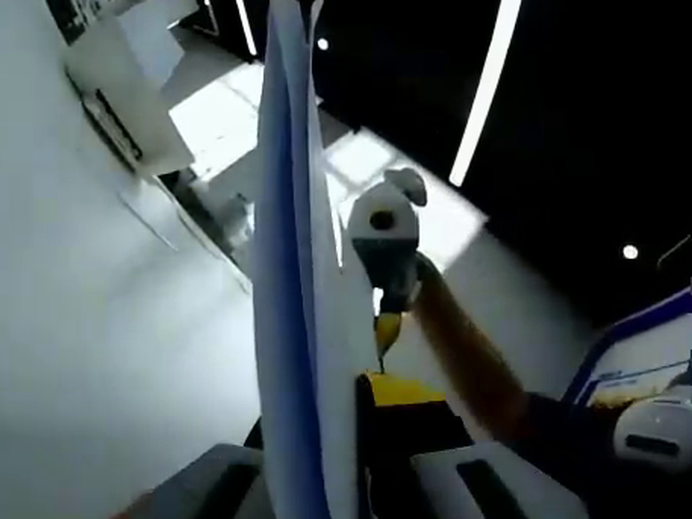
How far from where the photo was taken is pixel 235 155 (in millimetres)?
3280

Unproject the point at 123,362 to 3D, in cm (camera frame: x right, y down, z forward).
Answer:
(-13.3, 6.6, 15.1)

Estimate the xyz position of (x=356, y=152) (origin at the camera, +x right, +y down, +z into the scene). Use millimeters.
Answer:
(113, -1137, 3257)

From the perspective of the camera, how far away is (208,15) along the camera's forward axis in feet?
13.343

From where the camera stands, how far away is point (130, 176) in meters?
0.532

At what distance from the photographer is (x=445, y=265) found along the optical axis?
2698mm

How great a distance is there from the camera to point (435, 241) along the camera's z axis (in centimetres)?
279.5

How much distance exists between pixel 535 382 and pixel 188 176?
3418 mm

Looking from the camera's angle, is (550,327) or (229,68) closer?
(550,327)

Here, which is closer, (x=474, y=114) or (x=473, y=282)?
(x=474, y=114)

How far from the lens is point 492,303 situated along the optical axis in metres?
2.519

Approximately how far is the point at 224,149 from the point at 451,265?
2.745 meters

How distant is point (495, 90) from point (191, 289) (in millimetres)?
2036

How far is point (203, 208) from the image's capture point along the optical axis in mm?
2481

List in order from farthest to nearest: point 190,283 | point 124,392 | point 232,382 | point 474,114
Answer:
point 474,114, point 190,283, point 232,382, point 124,392

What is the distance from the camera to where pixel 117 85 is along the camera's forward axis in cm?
45.9

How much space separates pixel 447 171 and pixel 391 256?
3109 millimetres

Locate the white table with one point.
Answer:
[21, 313]
